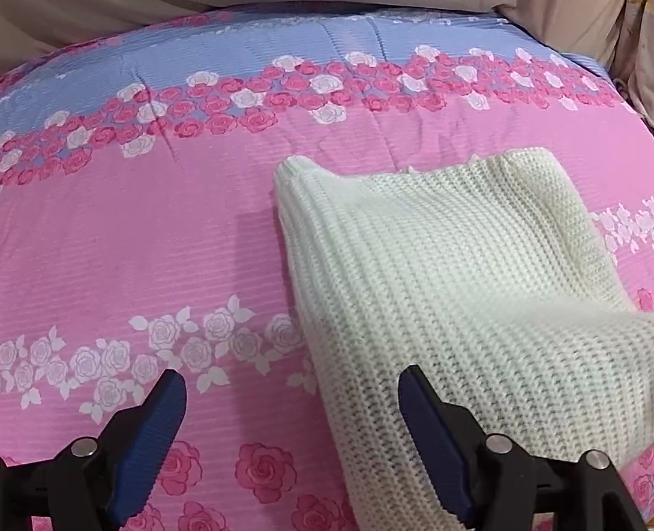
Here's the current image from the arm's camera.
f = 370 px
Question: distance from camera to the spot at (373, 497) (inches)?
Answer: Looks like 6.0 in.

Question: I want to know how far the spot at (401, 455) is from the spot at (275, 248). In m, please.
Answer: Approximately 0.171 m.

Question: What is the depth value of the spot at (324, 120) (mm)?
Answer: It's about 346 mm away.

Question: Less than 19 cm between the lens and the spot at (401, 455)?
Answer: yes

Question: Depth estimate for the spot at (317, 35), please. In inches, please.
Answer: Maybe 16.8 in.

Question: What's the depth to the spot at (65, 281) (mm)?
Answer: I'd estimate 239 mm.

